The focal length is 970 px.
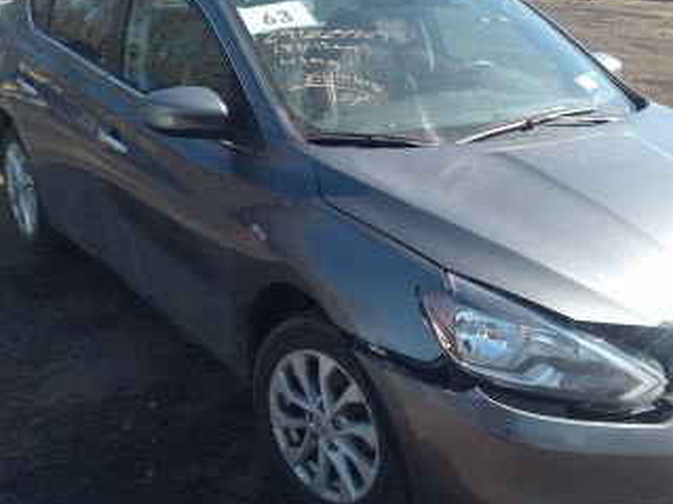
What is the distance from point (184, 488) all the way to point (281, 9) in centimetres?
181

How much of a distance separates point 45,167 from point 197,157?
1.73m

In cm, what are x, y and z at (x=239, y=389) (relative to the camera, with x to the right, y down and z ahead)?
(-41, 58, 418)

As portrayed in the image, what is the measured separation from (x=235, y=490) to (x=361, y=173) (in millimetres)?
1241

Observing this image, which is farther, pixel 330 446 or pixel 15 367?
pixel 15 367

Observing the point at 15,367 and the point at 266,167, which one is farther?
the point at 15,367

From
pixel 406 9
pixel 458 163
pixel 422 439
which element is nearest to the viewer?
pixel 422 439

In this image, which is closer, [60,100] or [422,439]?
[422,439]

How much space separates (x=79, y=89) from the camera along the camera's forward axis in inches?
180

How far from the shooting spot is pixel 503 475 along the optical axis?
8.36 ft

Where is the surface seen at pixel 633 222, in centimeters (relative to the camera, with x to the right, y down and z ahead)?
(91, -9, 290)

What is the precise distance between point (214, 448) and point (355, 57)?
1.57m

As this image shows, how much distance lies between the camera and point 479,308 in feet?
8.58

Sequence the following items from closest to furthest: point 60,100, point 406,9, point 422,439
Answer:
point 422,439 → point 406,9 → point 60,100

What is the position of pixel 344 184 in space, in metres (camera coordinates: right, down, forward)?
(0.03, -0.21, 3.09)

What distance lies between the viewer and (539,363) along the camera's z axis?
8.34 ft

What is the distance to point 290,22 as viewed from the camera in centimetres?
374

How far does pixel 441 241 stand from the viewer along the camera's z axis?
2782 mm

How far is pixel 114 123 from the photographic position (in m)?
4.24

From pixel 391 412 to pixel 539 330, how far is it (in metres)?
0.50

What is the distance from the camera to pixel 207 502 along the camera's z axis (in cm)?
342

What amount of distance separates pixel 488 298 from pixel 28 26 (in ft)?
11.7

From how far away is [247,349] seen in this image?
3.51 meters
